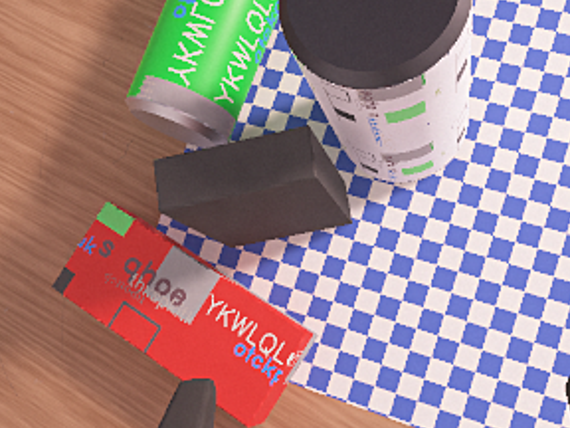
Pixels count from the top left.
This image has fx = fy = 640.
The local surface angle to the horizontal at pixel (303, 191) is 89 deg.
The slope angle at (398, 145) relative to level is 90 deg.
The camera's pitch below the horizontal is 70 deg.
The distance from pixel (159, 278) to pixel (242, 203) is 3.1 inches.
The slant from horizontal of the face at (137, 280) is 0 deg.
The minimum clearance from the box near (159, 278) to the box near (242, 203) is 0.5 inches.
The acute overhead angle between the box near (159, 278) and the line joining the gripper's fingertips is 34 deg.
